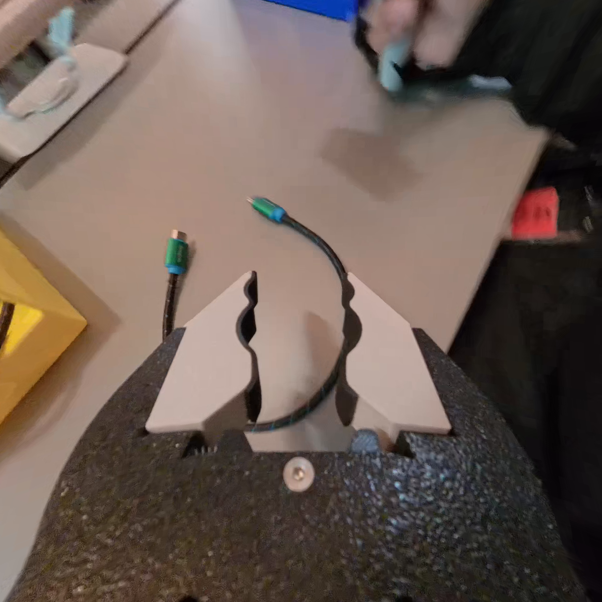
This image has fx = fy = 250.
Let me know the depth of the spot at pixel <184, 136>. Measure in cm.
30.8
What depth does the camera see the spot at pixel <435, 364> at? Measure in cm.
7.9
Tell me the distance between the spot at pixel <184, 136> and the spot at pixel <277, 22>. Measure in cm.
21.3
nearer the camera? the spot at pixel <277, 22> or the spot at pixel <402, 151>
spot at pixel <402, 151>
